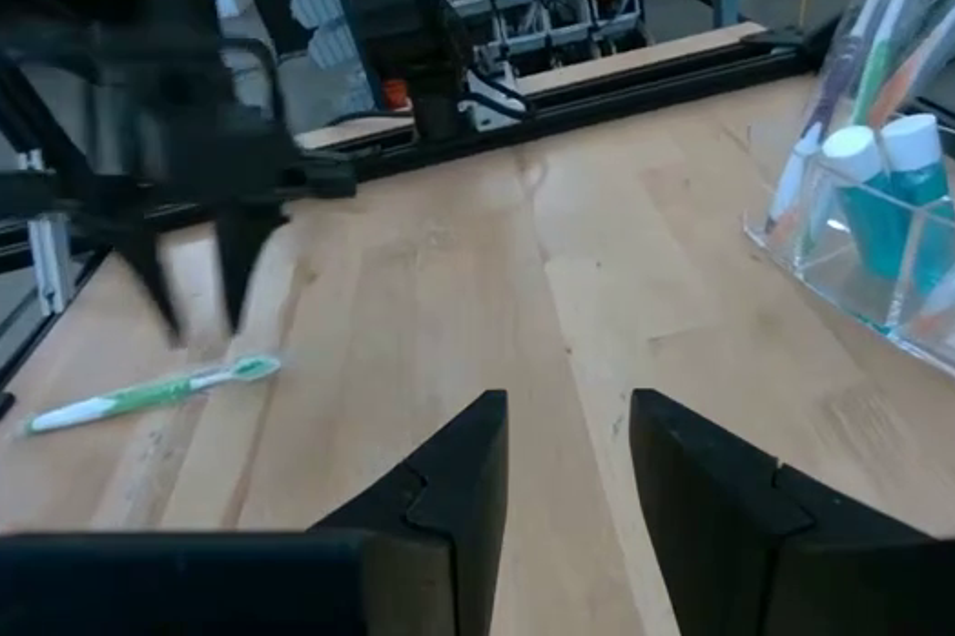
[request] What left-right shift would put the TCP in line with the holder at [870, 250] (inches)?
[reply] 6.8 inches right
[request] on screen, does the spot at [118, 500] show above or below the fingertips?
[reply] below
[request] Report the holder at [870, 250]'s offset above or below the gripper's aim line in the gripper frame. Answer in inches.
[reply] 0.8 inches down
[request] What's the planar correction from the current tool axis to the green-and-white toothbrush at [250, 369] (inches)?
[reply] 7.1 inches left, 4.5 inches down
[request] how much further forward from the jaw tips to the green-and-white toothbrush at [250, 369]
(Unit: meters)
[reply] 0.248 meters
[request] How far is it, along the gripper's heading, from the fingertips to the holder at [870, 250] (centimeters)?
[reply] 19.8 centimeters
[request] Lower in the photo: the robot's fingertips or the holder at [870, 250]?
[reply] the robot's fingertips
